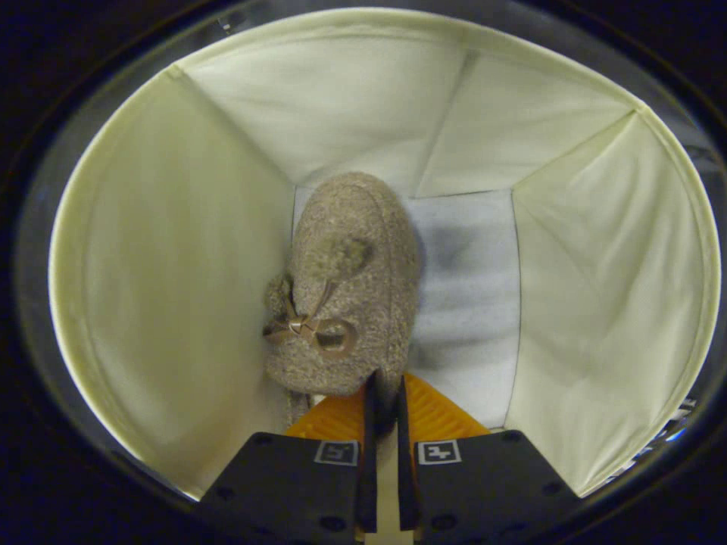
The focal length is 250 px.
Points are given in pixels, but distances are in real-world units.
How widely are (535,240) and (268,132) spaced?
0.177 m

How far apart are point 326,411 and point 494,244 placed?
171 mm

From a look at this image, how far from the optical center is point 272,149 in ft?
0.357

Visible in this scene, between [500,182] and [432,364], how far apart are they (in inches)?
6.15

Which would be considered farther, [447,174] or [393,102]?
[447,174]

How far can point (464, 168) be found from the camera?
4.82 inches

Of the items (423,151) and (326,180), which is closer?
(423,151)

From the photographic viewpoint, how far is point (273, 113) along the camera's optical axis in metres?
0.077

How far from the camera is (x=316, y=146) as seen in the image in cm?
10.8

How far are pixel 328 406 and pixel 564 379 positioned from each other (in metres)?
0.142

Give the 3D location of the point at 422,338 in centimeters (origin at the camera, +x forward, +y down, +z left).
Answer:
(16.8, 5.4, -4.2)

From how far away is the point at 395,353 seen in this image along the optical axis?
0.119 m

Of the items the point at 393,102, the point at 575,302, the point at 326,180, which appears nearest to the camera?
the point at 393,102

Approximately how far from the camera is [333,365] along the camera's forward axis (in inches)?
4.75

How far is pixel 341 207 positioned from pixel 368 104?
0.230 ft

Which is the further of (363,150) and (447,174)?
(447,174)

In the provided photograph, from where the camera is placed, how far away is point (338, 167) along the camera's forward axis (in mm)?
134

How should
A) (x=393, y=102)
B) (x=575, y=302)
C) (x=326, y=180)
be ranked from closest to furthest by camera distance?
(x=393, y=102) < (x=575, y=302) < (x=326, y=180)

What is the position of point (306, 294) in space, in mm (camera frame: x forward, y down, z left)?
(132, 13, 31)

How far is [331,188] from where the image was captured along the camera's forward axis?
0.141 m

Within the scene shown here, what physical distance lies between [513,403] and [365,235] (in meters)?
0.195

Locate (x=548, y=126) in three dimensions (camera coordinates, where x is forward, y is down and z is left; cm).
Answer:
(6.5, -7.5, -7.6)

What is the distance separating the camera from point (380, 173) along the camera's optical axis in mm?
139
